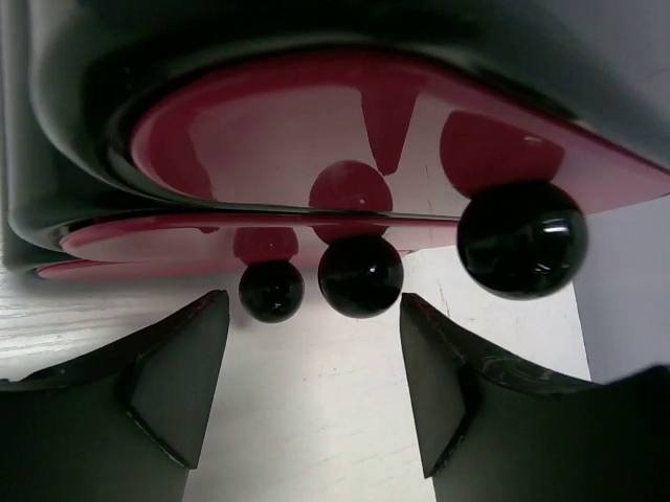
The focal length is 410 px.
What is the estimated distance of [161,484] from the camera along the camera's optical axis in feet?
0.302

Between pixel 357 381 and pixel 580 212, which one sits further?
pixel 357 381

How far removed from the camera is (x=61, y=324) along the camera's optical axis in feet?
0.541

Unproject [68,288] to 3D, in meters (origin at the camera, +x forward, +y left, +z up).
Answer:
(0.169, 0.107, -0.014)

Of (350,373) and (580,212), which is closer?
(580,212)

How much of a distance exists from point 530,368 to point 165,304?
6.37 inches

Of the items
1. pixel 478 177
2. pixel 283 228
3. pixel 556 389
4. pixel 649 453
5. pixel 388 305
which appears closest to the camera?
pixel 649 453

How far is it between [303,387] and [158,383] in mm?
152

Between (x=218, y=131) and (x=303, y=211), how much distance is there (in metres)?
0.050

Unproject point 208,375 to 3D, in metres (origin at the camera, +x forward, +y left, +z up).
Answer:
(0.126, 0.036, -0.037)

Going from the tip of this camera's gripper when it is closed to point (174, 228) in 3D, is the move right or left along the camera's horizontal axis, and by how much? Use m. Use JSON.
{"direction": "left", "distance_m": 0.030}

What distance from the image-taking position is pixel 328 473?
0.763 ft

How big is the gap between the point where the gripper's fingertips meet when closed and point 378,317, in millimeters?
140

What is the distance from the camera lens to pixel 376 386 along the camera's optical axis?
26.8 cm

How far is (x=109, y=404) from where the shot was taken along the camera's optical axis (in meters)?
0.070

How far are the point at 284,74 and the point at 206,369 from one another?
0.331 feet

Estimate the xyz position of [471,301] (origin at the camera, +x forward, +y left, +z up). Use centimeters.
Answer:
(35.8, -12.6, -4.1)

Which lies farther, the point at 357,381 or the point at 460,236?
the point at 357,381

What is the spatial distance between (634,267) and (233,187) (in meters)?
0.578

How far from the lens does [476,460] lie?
0.237ft

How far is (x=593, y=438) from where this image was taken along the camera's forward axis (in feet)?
0.149

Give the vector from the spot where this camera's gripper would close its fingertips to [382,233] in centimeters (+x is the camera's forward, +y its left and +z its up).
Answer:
(-0.7, -2.4, 2.4)

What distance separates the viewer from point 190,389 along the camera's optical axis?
0.109 metres

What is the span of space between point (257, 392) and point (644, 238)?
51.2 centimetres

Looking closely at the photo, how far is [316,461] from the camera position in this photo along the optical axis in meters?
0.229

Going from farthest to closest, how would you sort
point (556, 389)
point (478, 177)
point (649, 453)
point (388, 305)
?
point (388, 305) > point (478, 177) > point (556, 389) > point (649, 453)

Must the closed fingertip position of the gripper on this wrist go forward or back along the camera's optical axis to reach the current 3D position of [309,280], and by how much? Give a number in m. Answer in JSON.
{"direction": "forward", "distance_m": 0.100}
